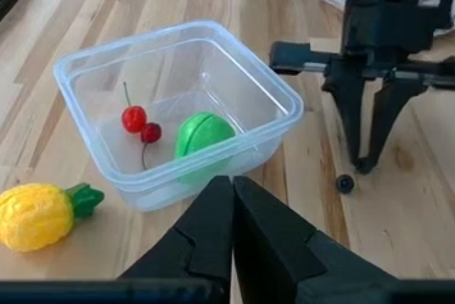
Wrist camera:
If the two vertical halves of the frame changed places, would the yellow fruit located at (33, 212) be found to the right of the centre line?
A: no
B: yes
B

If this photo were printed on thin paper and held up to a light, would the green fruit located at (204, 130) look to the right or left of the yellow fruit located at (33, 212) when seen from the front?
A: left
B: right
B

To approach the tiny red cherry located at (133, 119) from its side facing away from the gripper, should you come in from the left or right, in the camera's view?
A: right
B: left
B

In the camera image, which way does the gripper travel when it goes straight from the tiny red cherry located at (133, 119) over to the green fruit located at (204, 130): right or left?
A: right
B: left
A

